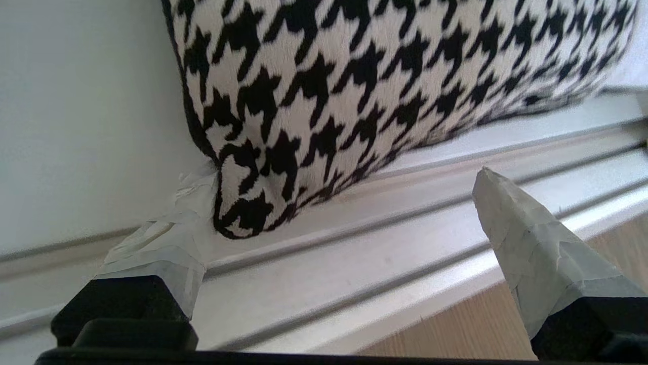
- Is the door track at <355, 274> or the white side wall at <75, 126> the nearer one?
= white side wall
- Is the point at <490, 261> or the point at <279, 187> the nearer one?
= point at <279, 187>
- Is the point at <628, 193> or the point at <310, 60> the nearer one?
= point at <310, 60>
- Is the point at <264, 141> or the point at <23, 297> the nearer one?
= point at <264, 141>
- Is the point at <445, 241> or the cushion at <384, 86> the nearer one?
= cushion at <384, 86>
- Estimate how far the white side wall at <75, 126> lies from the cushion at <384, 86> in the physical scene. Use millimeters. No need to be exact.
= 140
- Say how far the door track at <355, 274> is from the point at <310, 60>. Use millimeters. No need to be exact.
= 136
